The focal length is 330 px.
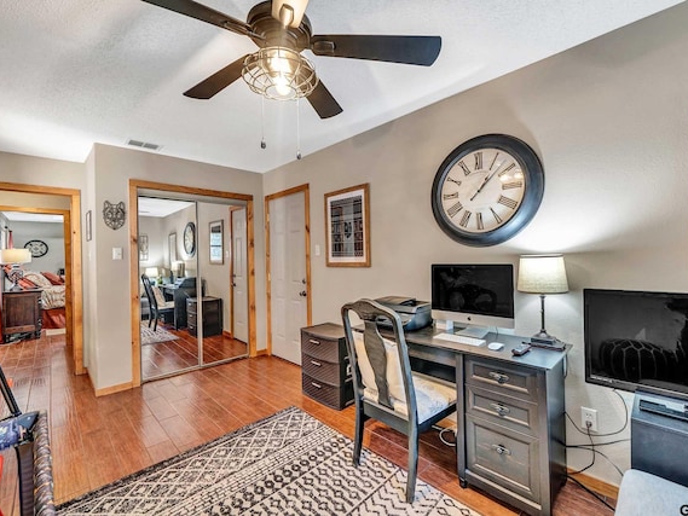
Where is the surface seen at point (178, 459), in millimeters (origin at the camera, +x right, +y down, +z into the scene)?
(-1079, 1321, 2207)

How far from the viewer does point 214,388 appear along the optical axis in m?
3.39

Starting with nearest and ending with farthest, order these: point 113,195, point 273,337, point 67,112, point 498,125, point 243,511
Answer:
1. point 243,511
2. point 498,125
3. point 67,112
4. point 113,195
5. point 273,337

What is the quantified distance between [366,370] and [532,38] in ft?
6.99

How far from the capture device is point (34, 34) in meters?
1.79

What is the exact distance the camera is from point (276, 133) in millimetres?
3227

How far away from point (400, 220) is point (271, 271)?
224 centimetres

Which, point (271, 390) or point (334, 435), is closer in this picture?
point (334, 435)

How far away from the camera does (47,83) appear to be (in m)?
2.27

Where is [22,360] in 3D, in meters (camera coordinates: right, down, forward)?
(-4.25, 1.36, 4.53)

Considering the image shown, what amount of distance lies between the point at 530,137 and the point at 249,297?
11.8 feet

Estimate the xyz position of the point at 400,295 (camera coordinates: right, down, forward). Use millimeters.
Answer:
(499, 325, 2873)

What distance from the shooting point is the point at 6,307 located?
5.70 metres

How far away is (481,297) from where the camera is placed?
214cm

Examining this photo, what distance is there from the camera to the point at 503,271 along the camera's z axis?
206cm

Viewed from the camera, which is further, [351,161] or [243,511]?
[351,161]

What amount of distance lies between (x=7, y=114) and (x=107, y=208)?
3.20 feet

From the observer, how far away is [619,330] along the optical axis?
158 cm

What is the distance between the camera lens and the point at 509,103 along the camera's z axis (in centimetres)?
216

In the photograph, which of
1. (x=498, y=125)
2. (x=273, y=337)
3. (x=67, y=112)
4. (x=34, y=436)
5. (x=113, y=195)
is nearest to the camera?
(x=34, y=436)

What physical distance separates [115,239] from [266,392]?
215 centimetres

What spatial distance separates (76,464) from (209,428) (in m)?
0.80

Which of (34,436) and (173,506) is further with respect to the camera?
(173,506)
